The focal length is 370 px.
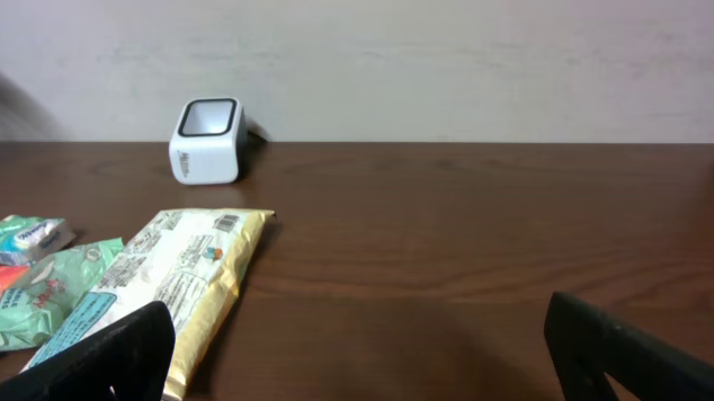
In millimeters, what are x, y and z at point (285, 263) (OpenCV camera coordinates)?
(-71, 62, 361)

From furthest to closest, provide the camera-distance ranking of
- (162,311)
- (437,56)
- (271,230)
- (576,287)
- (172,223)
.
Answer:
(437,56) > (271,230) > (172,223) > (576,287) > (162,311)

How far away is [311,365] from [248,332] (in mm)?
61

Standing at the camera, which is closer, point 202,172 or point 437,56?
point 202,172

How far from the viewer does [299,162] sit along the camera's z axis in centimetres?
55.0

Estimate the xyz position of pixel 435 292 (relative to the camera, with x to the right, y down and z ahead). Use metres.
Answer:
(0.069, 0.081, 0.323)

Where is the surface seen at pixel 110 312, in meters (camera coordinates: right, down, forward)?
(-0.180, 0.082, 0.264)

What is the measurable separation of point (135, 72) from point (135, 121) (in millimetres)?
85

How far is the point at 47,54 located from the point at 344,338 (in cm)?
64.1

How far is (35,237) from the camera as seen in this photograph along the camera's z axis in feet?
1.159

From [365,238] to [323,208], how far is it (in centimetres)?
7.6

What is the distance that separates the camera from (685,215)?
41.4 centimetres

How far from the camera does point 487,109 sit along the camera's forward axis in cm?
56.4

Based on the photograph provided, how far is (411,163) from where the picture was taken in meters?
0.537

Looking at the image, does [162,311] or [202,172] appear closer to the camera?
[162,311]

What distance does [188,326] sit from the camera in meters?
0.256

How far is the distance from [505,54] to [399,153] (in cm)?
20.4

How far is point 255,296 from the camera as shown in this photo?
32.4cm

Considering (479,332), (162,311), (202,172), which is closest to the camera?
(162,311)

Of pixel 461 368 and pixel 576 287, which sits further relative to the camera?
pixel 576 287

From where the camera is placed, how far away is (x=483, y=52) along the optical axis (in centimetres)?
51.9

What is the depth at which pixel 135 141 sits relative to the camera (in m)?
0.633

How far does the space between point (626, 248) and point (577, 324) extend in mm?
360
